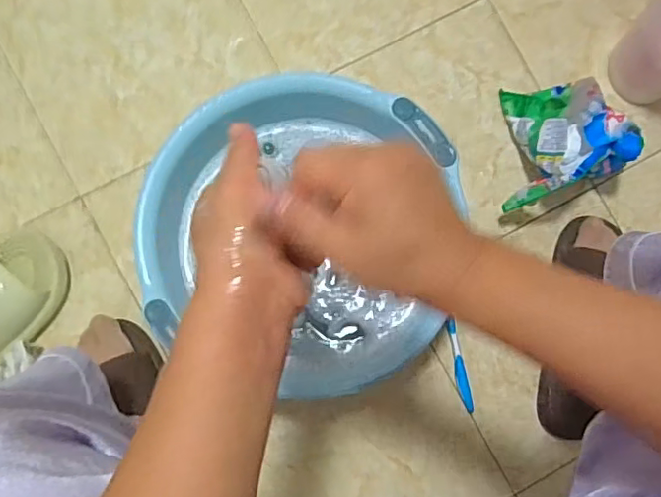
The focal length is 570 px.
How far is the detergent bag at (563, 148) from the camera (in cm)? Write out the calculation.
Opposite edges: (513, 143), (645, 143)
Real span ~ 17.1 cm
Apparent span = 645 - 513 = 132 px
Depth = focal length * real span / apparent span = 570 * 17.1 / 132 = 73.8 cm
